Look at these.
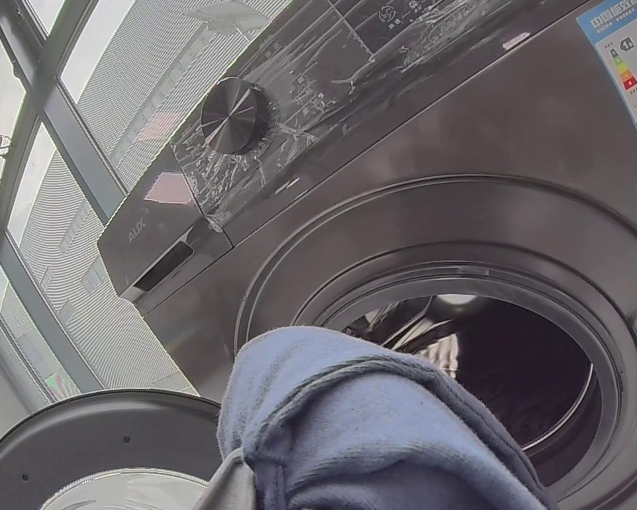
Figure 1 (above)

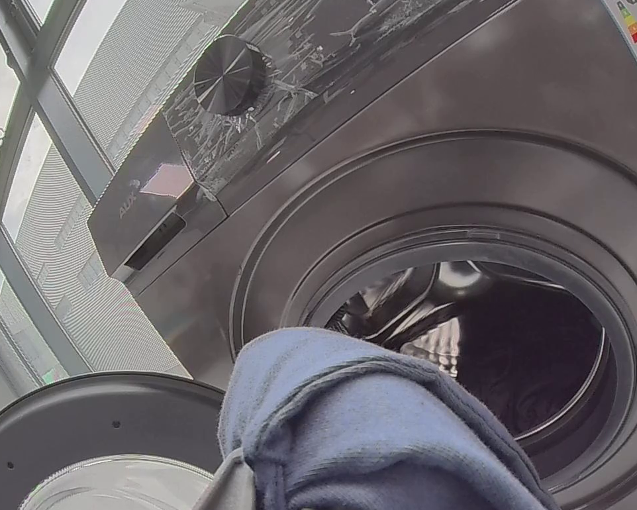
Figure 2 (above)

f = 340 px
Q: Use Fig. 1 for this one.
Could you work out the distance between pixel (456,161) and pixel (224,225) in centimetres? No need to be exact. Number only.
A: 19
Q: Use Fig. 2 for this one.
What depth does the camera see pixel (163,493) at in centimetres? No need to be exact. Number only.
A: 26
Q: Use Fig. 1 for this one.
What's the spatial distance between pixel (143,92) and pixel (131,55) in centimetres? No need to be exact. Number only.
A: 17
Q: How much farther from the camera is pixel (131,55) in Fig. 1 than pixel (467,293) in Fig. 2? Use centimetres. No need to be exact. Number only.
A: 60
